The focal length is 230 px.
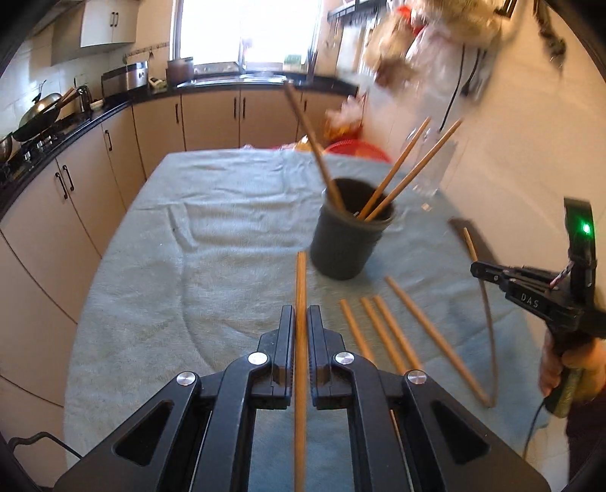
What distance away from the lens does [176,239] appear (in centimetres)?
29.3

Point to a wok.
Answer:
[38,117]

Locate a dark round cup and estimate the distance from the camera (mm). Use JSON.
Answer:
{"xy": [347, 237], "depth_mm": 235}

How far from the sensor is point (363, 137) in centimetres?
117.2

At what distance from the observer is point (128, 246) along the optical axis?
0.878ft

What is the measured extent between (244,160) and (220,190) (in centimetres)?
12.8

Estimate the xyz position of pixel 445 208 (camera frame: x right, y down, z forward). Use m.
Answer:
(0.343, -0.104, 0.471)

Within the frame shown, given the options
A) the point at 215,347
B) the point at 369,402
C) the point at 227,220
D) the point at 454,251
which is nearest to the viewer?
the point at 369,402

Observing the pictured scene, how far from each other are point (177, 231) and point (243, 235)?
10.1 centimetres

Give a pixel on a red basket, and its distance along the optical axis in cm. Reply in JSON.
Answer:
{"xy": [356, 150], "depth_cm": 93.3}

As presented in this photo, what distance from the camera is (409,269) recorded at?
319 millimetres

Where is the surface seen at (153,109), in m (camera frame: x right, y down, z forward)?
(-0.907, -0.882, 1.018)

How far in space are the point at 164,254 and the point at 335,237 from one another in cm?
22.0

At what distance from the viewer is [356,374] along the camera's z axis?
0.219 feet

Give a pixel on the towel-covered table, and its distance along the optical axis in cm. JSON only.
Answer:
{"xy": [189, 246], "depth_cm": 28.9}

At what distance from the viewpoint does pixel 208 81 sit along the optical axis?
3.689 feet

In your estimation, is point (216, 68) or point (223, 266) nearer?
point (223, 266)

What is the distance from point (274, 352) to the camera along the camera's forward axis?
0.08 m

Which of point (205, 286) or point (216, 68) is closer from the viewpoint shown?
point (205, 286)

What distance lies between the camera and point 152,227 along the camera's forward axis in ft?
0.99

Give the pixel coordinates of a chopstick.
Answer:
[300,280]

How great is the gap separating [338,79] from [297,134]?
0.66 metres
